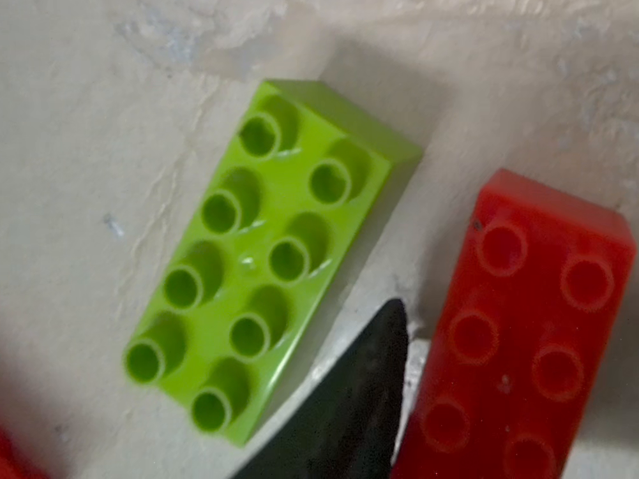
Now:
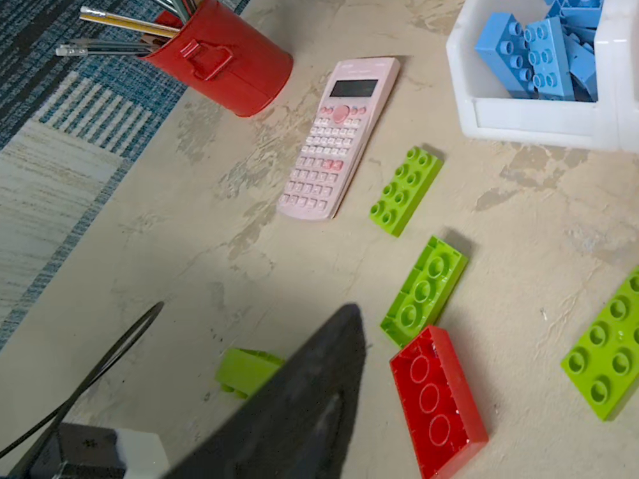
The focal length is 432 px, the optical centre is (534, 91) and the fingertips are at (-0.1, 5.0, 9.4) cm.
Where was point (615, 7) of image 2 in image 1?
out of view
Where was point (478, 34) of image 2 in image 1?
out of view
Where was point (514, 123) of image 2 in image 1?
out of view
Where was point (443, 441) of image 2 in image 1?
out of view
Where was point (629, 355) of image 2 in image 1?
[270, 307]
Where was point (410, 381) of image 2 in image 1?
out of view
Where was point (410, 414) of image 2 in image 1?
out of view
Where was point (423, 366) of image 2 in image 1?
out of view
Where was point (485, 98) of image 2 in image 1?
out of view
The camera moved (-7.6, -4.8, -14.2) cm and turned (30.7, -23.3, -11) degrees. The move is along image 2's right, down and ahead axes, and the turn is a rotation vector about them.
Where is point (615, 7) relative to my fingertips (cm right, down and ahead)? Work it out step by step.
In image 1: out of view, so can't triangulate
Depth ~ 25.3 cm
Right of the camera ~ 4.7 cm
Down from the camera ~ -4.6 cm
Offset = (right, down, depth) - fingertips = (4.7, -4.6, 25.3) - (-0.1, 5.0, 9.4) = (4.8, -9.6, 15.9) cm
If I closed now, would that point be between the fingertips? no
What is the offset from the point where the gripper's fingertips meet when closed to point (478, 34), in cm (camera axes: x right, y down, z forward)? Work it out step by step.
In image 1: out of view, so can't triangulate
Depth ~ 31.6 cm
Right of the camera ~ -4.1 cm
Down from the camera ~ -3.9 cm
Offset = (right, down, depth) - fingertips = (-4.1, -3.9, 31.6) - (-0.1, 5.0, 9.4) = (-4.0, -8.9, 22.2) cm
If I closed now, would that point be between the fingertips? no
